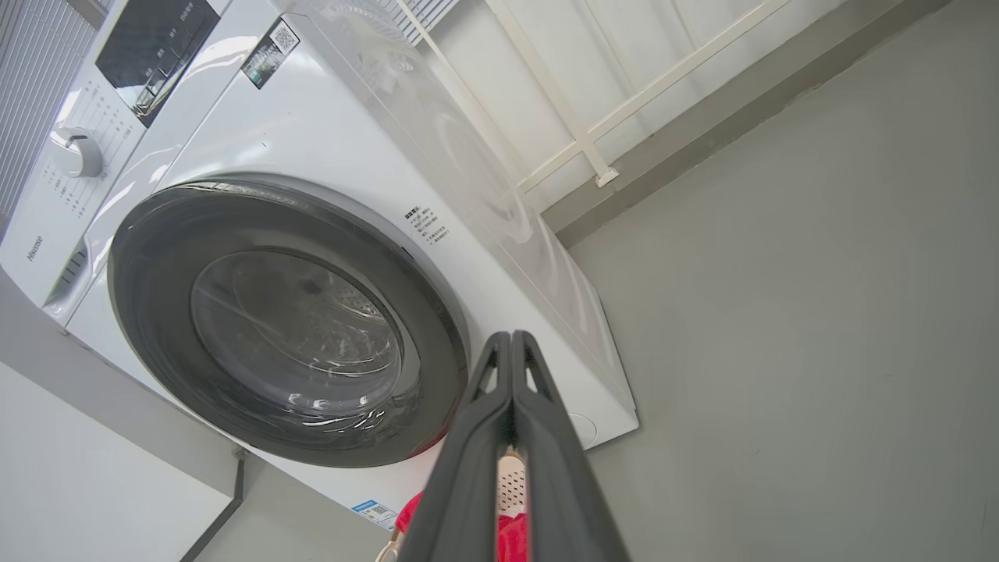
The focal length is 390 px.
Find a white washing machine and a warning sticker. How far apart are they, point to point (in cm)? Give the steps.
White washing machine: at (275, 239), depth ≈ 42.7 cm
Warning sticker: at (421, 215), depth ≈ 42.6 cm
Gap across the image ≈ 16.4 cm
Depth gap = 42.7 - 42.6 = 0.1 cm
Total distance = √(gap across the image² + depth gap²) = √(16.4² + 0.1²) = 16.4 cm
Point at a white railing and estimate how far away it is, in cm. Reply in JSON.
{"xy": [584, 133], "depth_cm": 121.3}
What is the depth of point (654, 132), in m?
1.306
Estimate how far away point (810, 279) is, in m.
0.613
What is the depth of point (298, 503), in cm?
128.4
